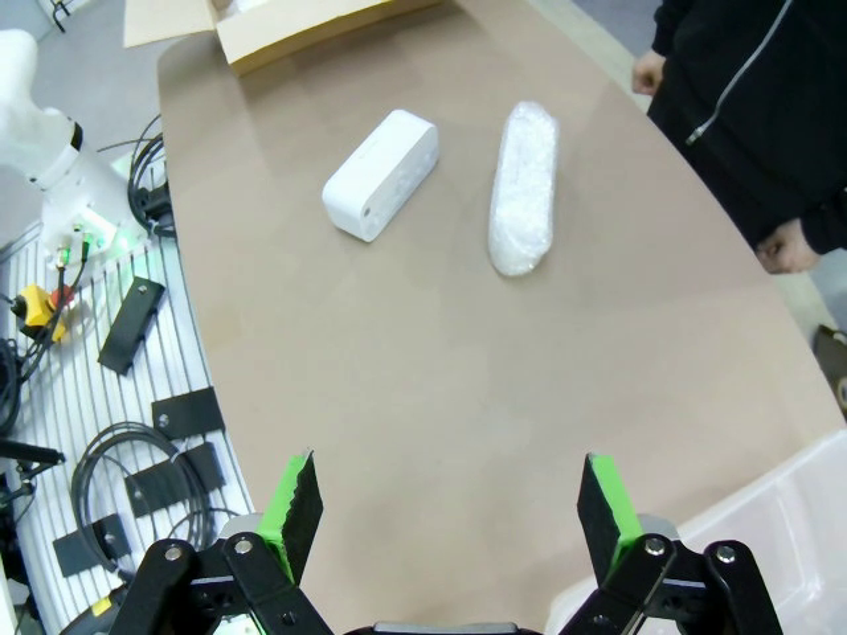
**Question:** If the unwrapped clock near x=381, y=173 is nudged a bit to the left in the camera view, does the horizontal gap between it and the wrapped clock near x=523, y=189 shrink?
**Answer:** no

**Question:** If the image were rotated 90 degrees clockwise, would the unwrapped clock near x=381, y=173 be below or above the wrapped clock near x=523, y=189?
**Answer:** above

